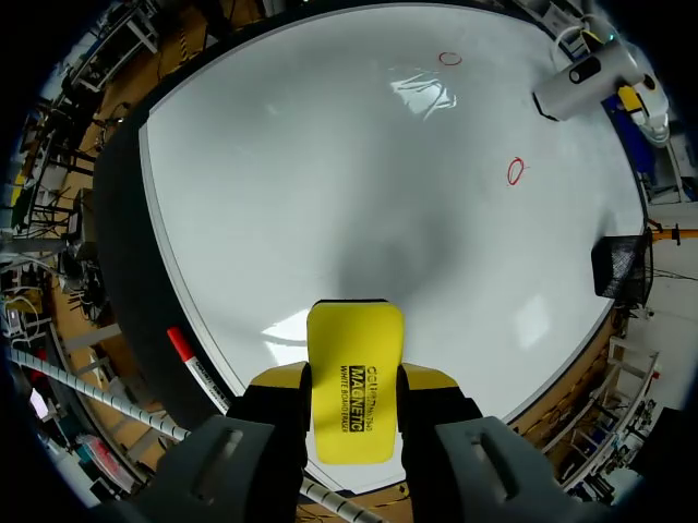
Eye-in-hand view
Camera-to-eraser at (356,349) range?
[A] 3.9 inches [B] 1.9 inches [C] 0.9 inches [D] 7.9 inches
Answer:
A
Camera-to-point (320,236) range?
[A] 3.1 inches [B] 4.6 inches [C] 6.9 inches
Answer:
C
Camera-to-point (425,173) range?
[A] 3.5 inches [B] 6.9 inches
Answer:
B
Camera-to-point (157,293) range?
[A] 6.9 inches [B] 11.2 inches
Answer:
A
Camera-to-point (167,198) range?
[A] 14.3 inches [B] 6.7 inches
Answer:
B
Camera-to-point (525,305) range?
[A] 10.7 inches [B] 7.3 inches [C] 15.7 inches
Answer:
B
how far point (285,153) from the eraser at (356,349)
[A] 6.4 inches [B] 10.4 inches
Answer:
A
